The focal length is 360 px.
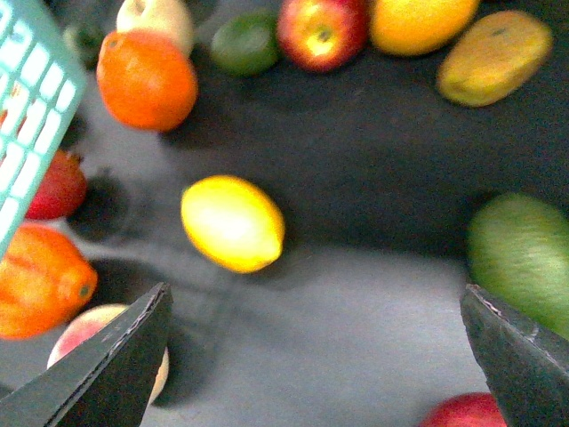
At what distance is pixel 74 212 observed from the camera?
0.396 m

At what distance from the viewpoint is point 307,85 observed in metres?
0.356

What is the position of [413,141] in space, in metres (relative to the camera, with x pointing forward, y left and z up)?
(0.298, -0.109, 0.064)

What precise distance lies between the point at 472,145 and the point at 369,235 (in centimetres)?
10.9

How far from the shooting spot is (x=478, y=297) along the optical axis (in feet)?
0.301

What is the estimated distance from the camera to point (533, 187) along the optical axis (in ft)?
0.835

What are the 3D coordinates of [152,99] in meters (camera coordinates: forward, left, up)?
(0.326, 0.123, 0.110)

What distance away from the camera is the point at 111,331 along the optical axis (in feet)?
0.252

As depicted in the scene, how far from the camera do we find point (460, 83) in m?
0.266

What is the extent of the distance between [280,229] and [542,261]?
0.542 ft

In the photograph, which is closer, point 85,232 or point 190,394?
point 190,394

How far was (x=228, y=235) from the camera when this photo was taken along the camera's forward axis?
25.2 centimetres

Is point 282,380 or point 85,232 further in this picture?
point 85,232

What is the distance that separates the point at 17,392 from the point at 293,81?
0.352 m

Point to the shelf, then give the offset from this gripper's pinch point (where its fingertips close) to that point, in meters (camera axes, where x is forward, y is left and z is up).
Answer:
(382, 187), offset (0.192, -0.073, 0.048)

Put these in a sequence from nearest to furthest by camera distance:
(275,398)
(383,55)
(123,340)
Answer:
(123,340), (275,398), (383,55)

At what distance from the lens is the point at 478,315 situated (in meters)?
0.091

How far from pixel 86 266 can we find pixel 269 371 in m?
0.182
